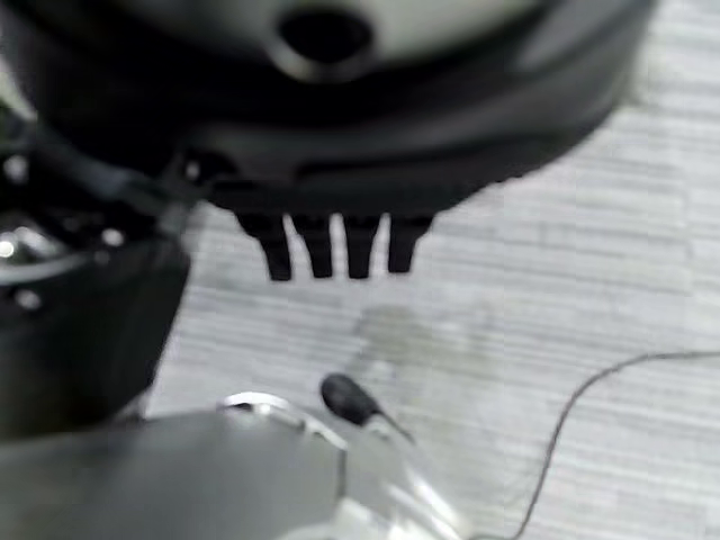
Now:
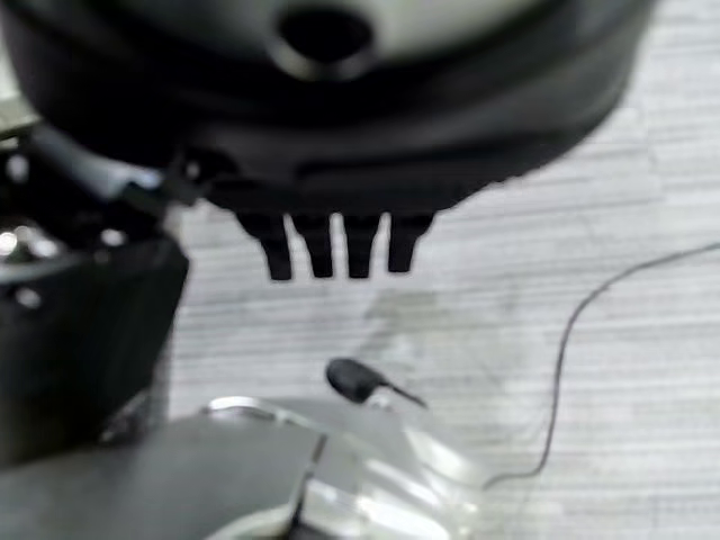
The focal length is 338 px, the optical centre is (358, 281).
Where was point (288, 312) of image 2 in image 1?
[295, 315]
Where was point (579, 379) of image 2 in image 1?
[571, 455]
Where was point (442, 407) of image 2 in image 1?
[430, 450]
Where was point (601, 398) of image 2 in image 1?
[589, 479]
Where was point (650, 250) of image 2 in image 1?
[669, 342]
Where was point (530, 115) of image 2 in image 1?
on the gripper
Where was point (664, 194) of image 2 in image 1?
[693, 289]
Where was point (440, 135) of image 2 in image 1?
on the gripper
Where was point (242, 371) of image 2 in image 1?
[235, 364]
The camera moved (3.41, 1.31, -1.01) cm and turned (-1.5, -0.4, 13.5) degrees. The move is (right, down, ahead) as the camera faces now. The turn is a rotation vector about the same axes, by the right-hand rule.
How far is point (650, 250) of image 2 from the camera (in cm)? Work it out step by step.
In image 1: (669, 342)
Lens distortion: small
With the camera's turn undone = (669, 342) rotated by (1.5, 0.4, -13.5) degrees = (678, 259)
Shift in x = 678 - 650 = 28 px
Pixels from centre = 678 - 358 = 320 px
Depth = (focal length * move right - pixels from centre * move ahead) / shift = (338 * 3.41 - 320 * (-1.01)) / 28 = (1152.58 - (-323.2)) / 28 = 1475.78 / 28 = 52.7 cm
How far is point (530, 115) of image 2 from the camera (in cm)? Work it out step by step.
In image 1: it moves with the camera, so can't triangulate
Depth ≈ 5.4 cm
